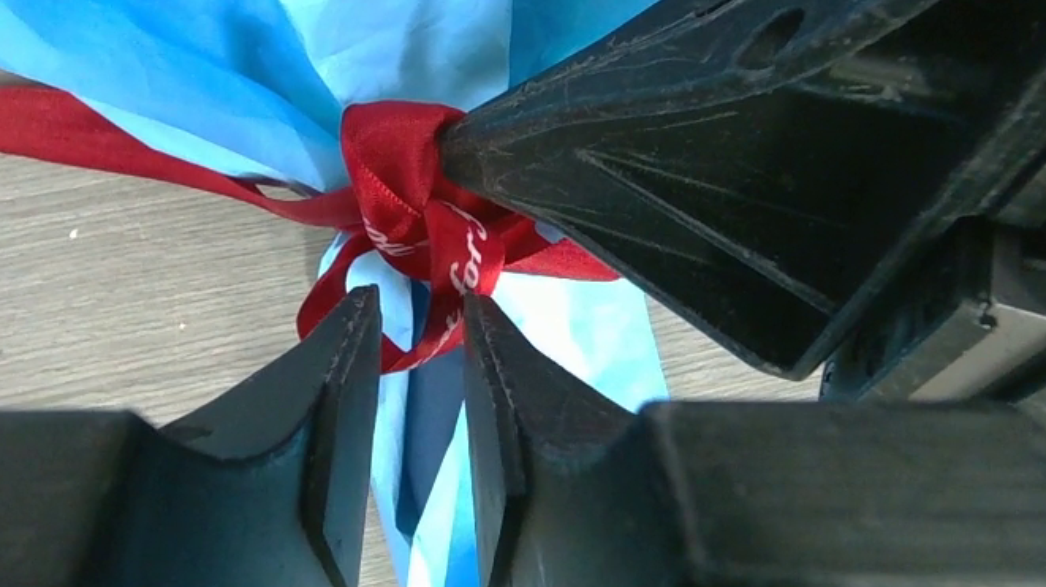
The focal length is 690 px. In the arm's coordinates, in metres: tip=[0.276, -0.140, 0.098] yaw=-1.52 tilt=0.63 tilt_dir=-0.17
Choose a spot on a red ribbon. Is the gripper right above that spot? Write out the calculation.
Red ribbon: at (442, 233)
Spot straight below the gripper: (414, 300)
Gap right in the picture: about 0.005 m
Gap up in the picture: about 0.017 m
Picture right, in the arm's axes = (cos(yaw), sin(yaw)) = (cos(-1.52), sin(-1.52)) = (0.051, -0.999)
Picture up, in the arm's axes = (-sin(yaw), cos(yaw)) = (0.999, 0.051)
Move = gap right * picture right + gap up * picture up = 0.005 * (0.051, -0.999) + 0.017 * (0.999, 0.051) = (0.017, -0.004) m
New position = tip + move = (0.276, -0.140) + (0.017, -0.004) = (0.293, -0.144) m
Length of the move = sqrt(0.017^2 + (-0.004)^2) = 0.017 m
Lined up (within 0.02 m)? 0.017 < 0.02, so yes
